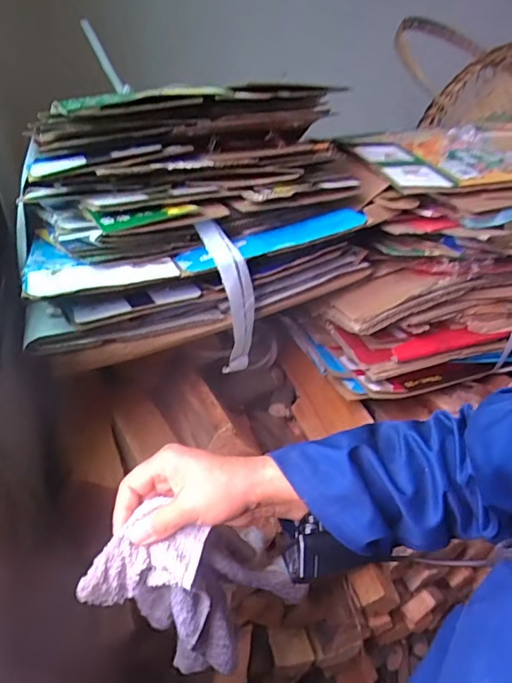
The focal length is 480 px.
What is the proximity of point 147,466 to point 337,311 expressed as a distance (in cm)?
42.9

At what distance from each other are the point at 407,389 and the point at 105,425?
455 mm

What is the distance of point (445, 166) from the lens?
0.717 m

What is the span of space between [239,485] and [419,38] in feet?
4.166

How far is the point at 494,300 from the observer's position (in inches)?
29.50

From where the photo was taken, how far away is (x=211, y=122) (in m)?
0.595

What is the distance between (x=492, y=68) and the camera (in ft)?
3.725

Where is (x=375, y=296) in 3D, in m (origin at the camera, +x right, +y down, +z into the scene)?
(0.177, -0.066, 0.714)

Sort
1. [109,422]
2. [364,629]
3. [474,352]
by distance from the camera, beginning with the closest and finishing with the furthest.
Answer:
[109,422] → [474,352] → [364,629]

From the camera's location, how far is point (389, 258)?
72.7cm

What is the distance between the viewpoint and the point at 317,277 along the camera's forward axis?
678 millimetres

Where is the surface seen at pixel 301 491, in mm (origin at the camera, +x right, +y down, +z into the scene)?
(34, 113, 363)

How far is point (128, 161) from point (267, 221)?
0.192 metres

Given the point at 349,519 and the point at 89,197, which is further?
the point at 89,197

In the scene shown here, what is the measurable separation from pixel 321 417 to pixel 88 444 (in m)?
0.397

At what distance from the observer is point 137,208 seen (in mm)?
571

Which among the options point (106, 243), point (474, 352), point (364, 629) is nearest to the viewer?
point (106, 243)

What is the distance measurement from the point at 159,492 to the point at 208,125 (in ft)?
1.451

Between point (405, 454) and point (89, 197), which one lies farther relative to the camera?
point (89, 197)

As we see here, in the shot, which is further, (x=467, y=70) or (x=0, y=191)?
(x=467, y=70)

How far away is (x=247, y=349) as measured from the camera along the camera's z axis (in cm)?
66.2

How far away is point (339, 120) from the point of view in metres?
0.695

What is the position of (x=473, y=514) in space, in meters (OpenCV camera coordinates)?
(0.169, 0.134, 0.375)
